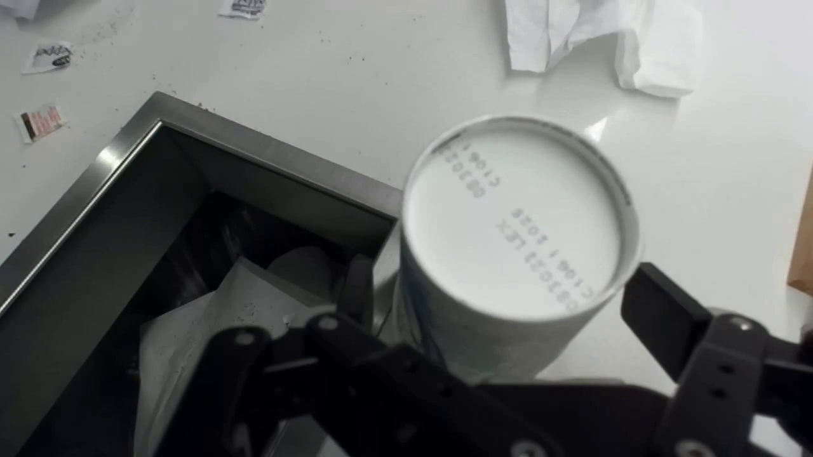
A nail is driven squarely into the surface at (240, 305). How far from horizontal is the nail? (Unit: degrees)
~60 degrees
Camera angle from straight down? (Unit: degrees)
~25 degrees
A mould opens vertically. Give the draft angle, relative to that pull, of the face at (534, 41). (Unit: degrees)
~69 degrees
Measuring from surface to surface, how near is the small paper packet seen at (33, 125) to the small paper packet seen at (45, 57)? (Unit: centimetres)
~2.9 centimetres
